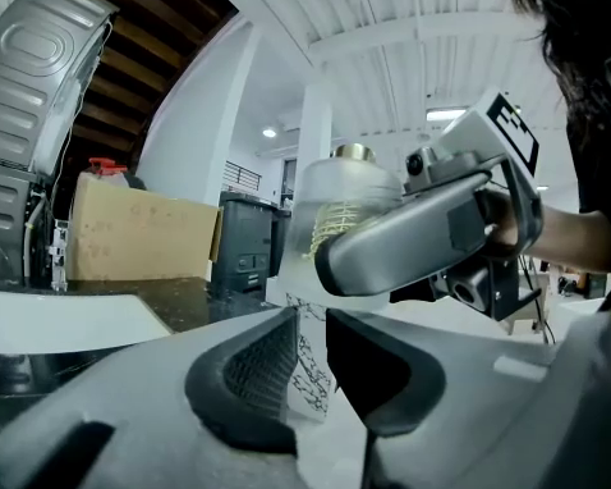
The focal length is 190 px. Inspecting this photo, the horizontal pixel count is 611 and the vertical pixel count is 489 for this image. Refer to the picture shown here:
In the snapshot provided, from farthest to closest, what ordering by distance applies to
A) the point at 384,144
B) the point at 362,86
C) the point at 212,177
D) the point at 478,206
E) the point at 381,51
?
1. the point at 384,144
2. the point at 362,86
3. the point at 381,51
4. the point at 212,177
5. the point at 478,206

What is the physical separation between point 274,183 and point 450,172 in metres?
4.846

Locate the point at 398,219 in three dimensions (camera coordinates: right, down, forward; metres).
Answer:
(0.034, -0.009, 0.067)

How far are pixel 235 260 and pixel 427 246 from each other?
136.0cm

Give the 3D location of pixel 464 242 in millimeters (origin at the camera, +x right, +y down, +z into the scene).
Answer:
(67, 1, 68)

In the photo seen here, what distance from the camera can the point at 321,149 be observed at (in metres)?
1.623

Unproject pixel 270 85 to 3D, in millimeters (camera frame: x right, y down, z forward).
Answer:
(-533, -2282, 2212)

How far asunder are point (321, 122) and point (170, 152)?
4.543 feet

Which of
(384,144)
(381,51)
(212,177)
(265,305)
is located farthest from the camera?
(384,144)

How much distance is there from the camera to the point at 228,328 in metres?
0.090

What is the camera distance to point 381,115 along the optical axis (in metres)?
2.389

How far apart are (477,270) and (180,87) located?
2.603m

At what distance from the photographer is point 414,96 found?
1.829 m

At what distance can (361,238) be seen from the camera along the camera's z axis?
67mm

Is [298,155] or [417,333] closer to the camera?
[417,333]

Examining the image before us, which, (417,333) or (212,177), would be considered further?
(212,177)

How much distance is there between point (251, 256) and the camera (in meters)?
1.440

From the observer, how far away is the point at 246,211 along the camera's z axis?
4.470 feet

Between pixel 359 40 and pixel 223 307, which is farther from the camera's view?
pixel 359 40

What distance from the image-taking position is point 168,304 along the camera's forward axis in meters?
0.447

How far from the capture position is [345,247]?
0.223 ft

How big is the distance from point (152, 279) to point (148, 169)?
167.7 cm

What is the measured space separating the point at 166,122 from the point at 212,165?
129.6cm
